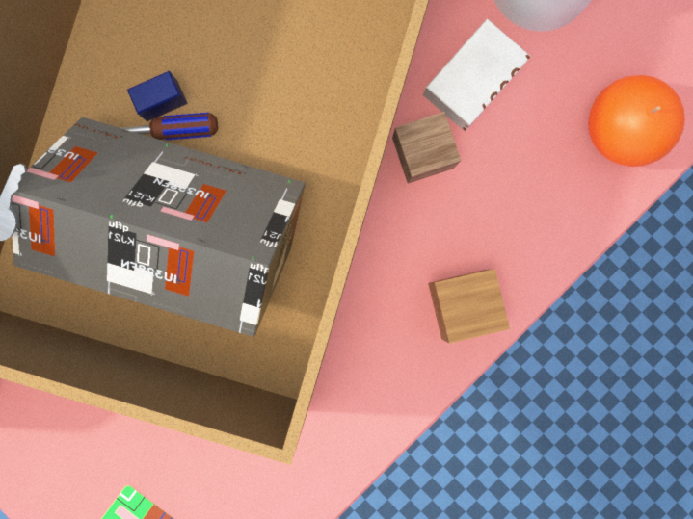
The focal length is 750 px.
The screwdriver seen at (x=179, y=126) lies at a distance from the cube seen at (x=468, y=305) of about 245 mm.
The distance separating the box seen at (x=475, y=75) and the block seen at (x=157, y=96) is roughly 230 mm.
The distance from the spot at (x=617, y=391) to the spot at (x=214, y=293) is 916 mm.
